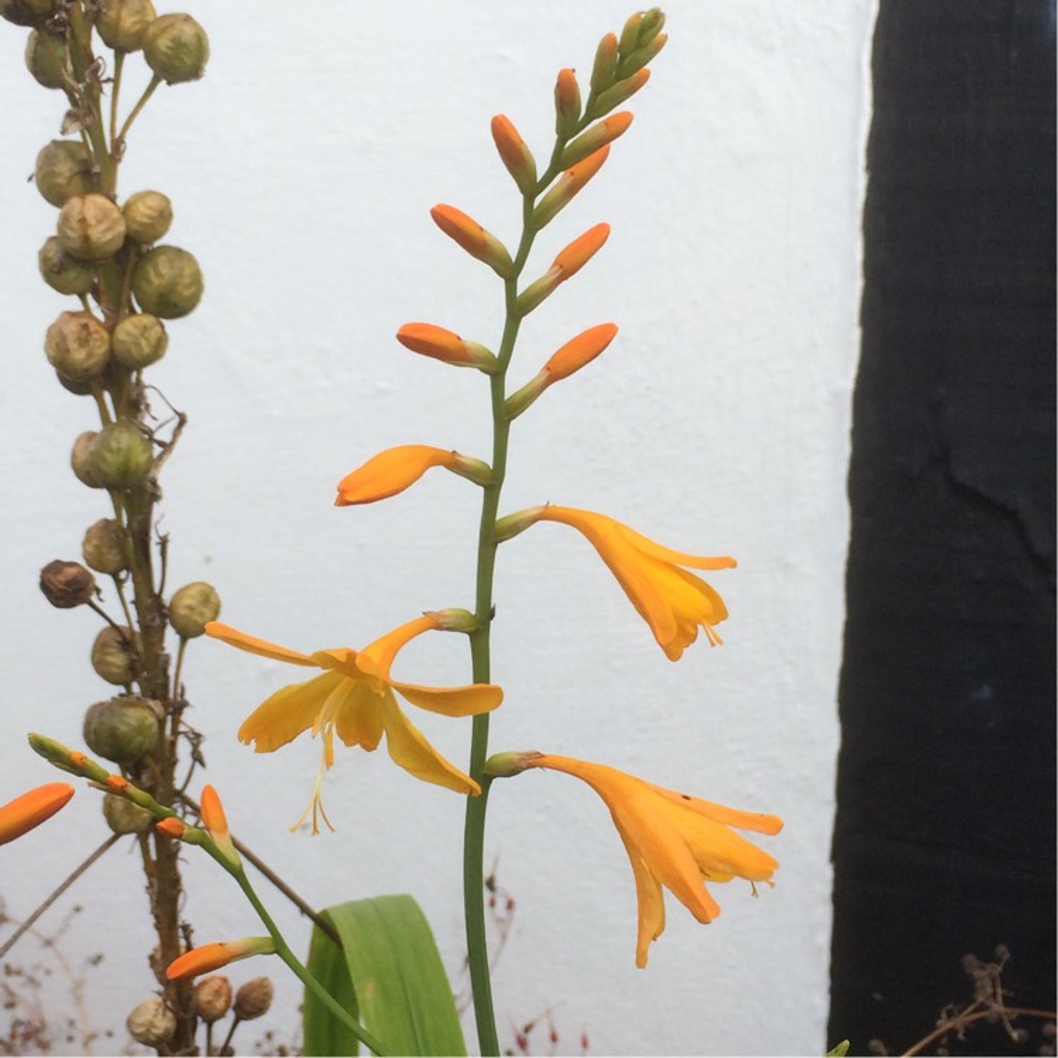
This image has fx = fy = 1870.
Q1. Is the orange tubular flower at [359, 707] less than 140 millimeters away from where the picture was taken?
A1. nope

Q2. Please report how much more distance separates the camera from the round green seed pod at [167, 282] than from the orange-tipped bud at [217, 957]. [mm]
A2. 44

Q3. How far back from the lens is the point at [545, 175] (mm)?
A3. 279

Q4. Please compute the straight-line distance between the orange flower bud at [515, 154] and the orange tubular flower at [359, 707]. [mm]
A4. 86

